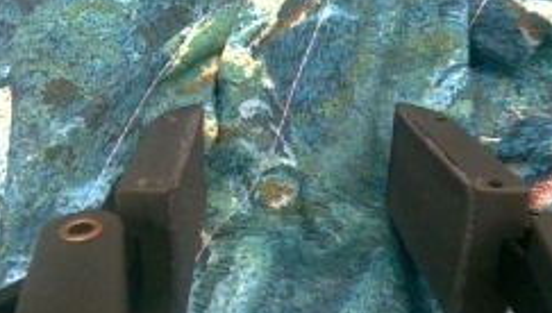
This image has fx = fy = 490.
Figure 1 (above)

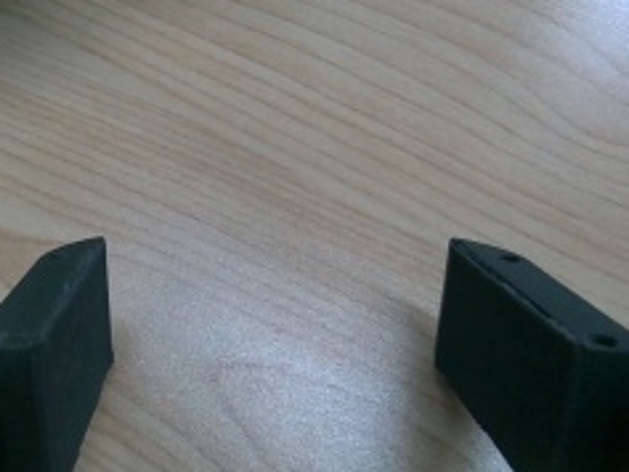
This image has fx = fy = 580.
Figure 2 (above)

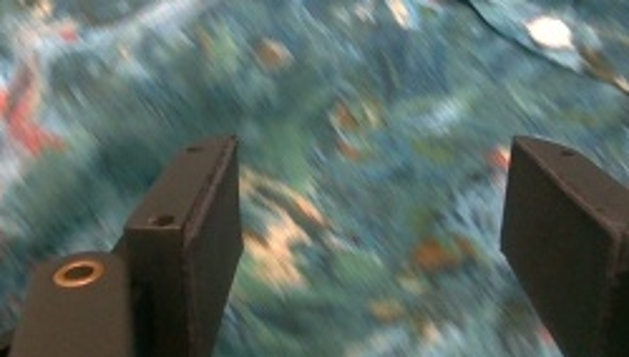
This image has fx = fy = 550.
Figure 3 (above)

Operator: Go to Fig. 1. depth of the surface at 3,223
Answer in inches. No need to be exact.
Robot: 4in
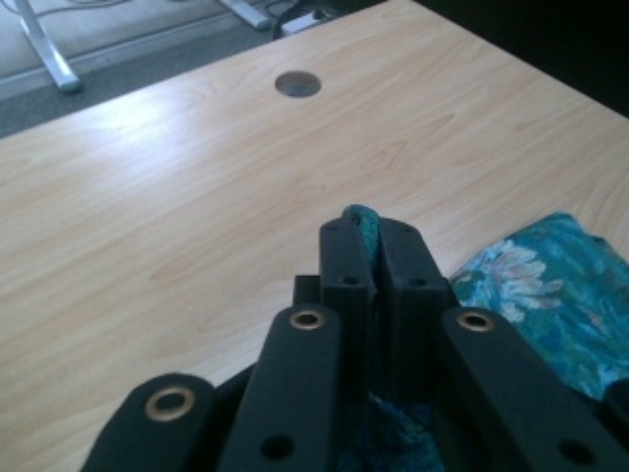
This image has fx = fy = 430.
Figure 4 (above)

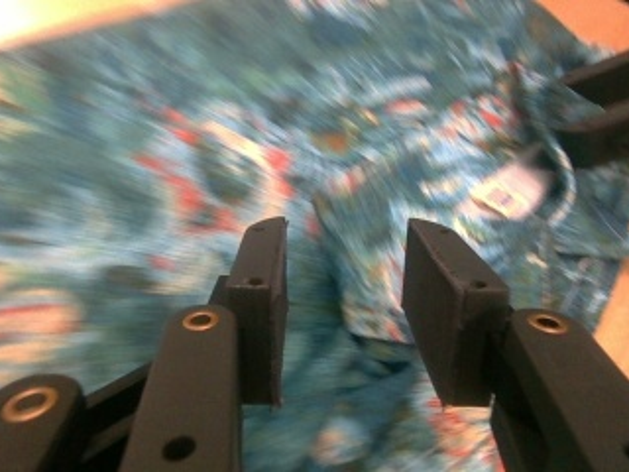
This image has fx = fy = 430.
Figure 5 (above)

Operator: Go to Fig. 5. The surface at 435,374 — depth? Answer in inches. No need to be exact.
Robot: 3in
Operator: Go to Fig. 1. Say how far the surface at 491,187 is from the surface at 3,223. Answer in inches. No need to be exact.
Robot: 4in
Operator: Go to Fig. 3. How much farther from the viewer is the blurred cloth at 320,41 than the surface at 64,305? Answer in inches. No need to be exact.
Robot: 4in
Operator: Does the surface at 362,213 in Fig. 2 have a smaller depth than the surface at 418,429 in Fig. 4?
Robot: No
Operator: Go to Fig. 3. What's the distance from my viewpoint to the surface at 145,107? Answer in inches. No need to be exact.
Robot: 6in
